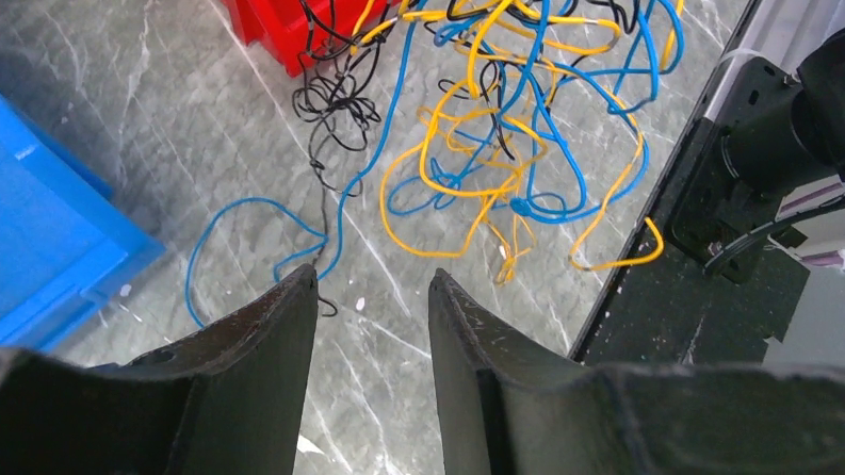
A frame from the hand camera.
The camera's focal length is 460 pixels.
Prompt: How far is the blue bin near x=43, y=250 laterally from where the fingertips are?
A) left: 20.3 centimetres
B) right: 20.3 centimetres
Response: A

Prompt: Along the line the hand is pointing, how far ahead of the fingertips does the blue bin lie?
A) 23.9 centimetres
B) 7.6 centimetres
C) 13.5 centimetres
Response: B

